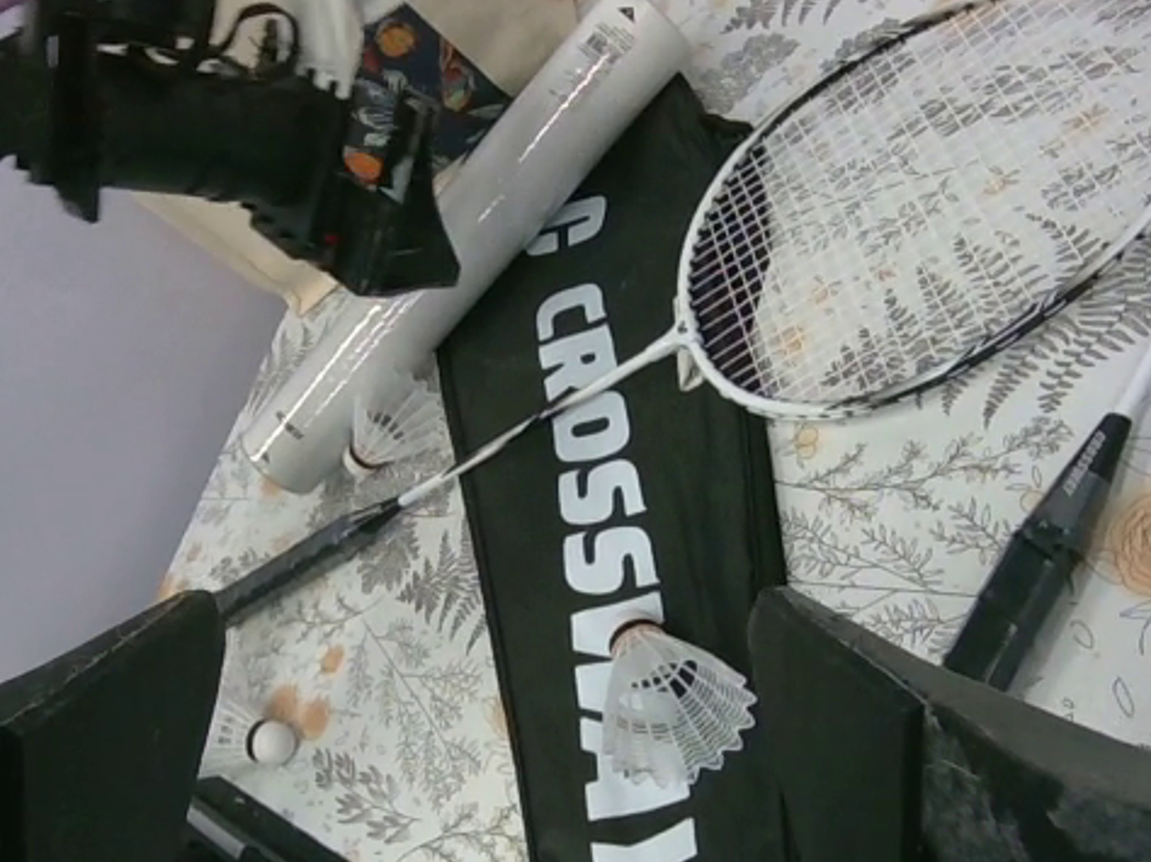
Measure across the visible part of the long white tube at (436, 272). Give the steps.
Actual size ≈ 38.4 cm
Endpoints: (265, 474), (656, 13)
Apparent size = √((656 − 265)² + (474 − 13)²) = 604 px
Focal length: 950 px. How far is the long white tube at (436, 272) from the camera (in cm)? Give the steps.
Distance from the camera = focal length × actual size ÷ apparent size = 950 × 38.4 ÷ 604 = 60.4 cm
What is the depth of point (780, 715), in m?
0.14
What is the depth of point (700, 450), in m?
0.47
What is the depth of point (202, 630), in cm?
14.0
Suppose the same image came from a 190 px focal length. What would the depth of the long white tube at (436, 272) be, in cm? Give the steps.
Distance from the camera = focal length × actual size ÷ apparent size = 190 × 38.4 ÷ 604 = 12.1 cm
